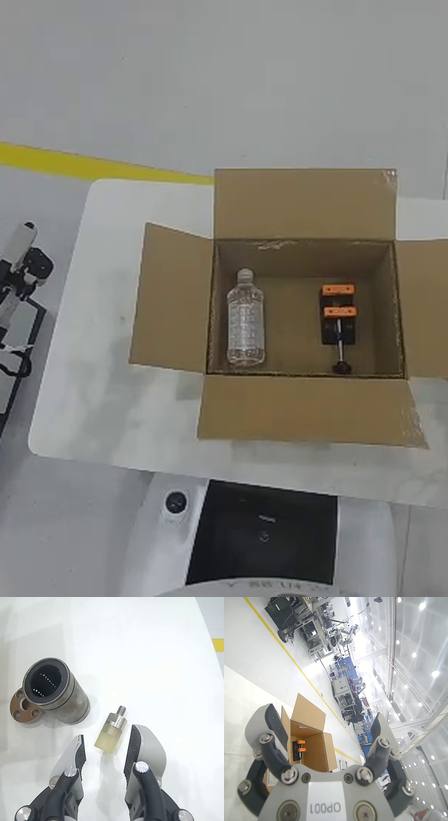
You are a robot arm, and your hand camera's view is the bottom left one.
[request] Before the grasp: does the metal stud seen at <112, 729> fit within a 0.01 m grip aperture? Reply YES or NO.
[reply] NO
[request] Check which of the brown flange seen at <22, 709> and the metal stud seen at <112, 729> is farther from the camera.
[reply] the brown flange
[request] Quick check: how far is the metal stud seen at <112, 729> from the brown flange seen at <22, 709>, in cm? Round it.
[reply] about 13 cm
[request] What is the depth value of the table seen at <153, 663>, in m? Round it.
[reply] about 0.20 m
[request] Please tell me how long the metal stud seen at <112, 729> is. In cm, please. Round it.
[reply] about 6 cm
